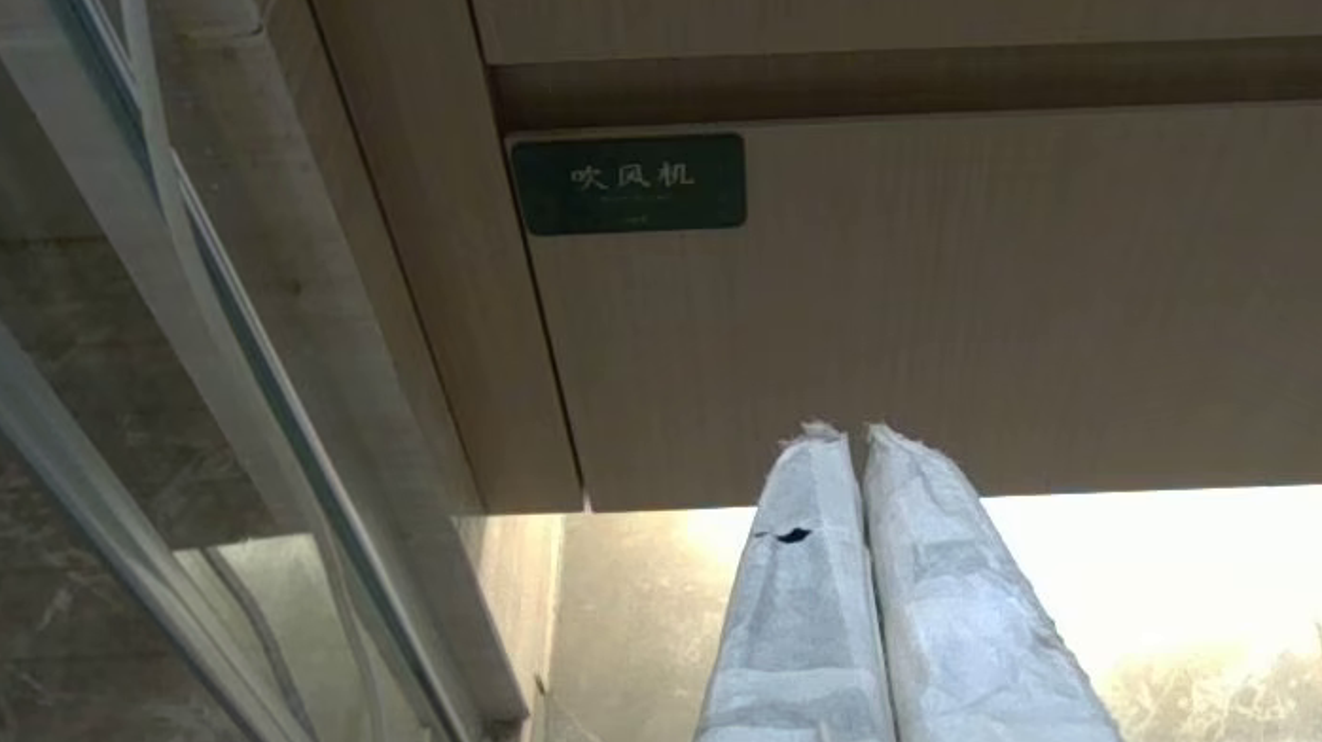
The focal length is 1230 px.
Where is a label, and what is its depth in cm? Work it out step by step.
Location: (591, 182)
Opposite edges: (515, 189), (744, 180)
Span in pixels = √((744 − 515)² + (189 − 180)²) = 229 px
True span ≈ 10.3 cm
Depth = focal length × true span ÷ span in pixels = 1230 × 10.3 ÷ 229 = 55.3 cm
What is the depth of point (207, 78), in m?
0.435
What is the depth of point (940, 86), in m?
0.515
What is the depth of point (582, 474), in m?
0.727
